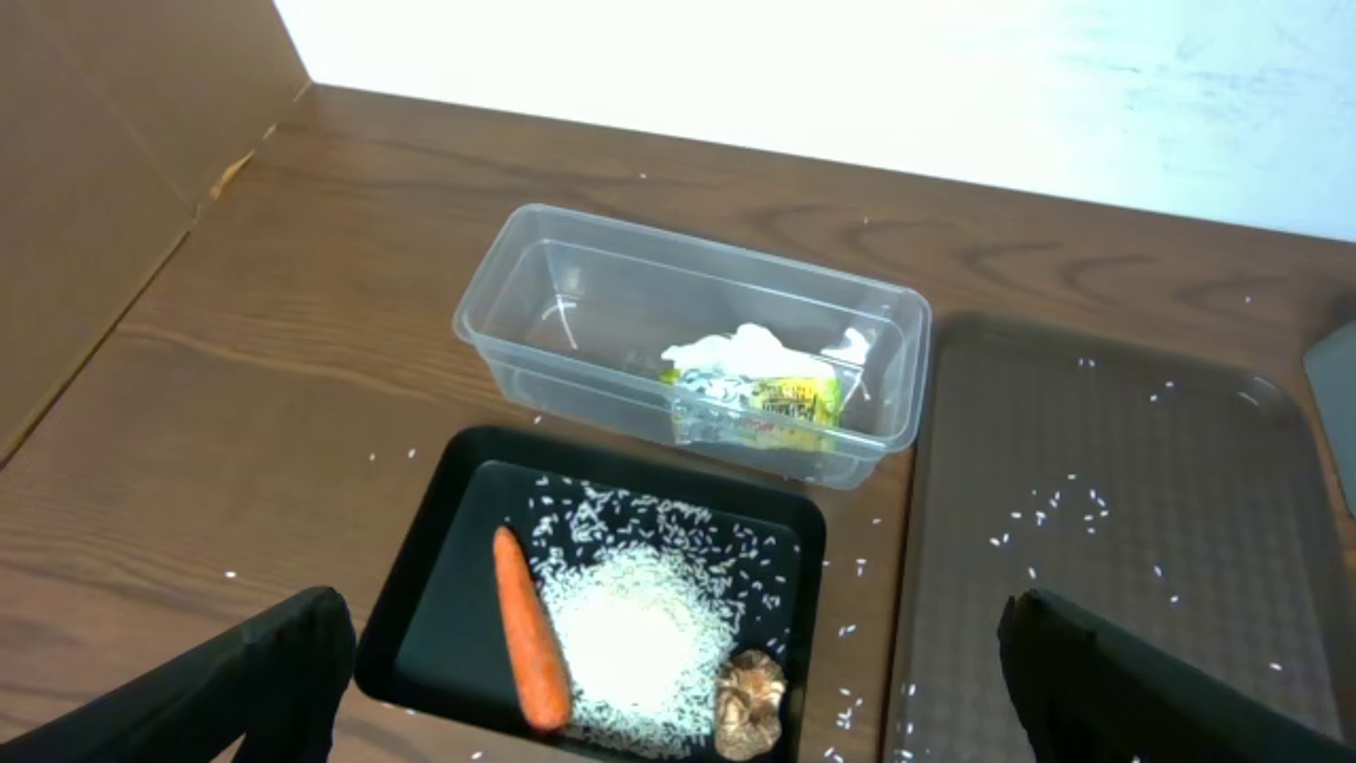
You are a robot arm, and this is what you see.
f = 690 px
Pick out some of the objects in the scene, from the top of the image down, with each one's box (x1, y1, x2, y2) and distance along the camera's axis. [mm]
1. brown cardboard sheet: [0, 0, 307, 464], 557 mm
2. clear plastic container: [453, 206, 930, 490], 595 mm
3. dark rectangular tray: [886, 316, 1356, 763], 512 mm
4. yellow plastic packet: [661, 326, 843, 451], 534 mm
5. dark rectangular tray: [356, 426, 826, 761], 455 mm
6. orange carrot: [494, 528, 572, 731], 429 mm
7. white rice pile: [540, 543, 735, 759], 458 mm
8. brown crumpled object: [714, 651, 786, 761], 423 mm

